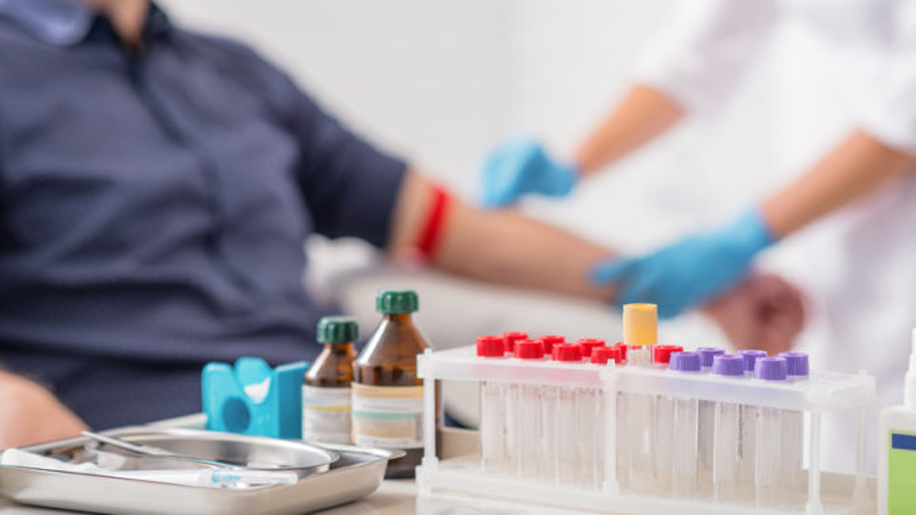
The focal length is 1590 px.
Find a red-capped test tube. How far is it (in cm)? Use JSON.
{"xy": [600, 411], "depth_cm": 95.0}
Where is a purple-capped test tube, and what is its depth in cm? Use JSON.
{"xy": [793, 437], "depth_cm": 90.9}
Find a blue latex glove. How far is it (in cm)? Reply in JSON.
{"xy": [689, 266], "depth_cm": 180.9}
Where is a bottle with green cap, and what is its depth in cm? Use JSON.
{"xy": [391, 384], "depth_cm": 103.7}
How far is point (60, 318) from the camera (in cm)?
149.4
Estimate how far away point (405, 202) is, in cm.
181.6
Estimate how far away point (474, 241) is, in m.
1.880
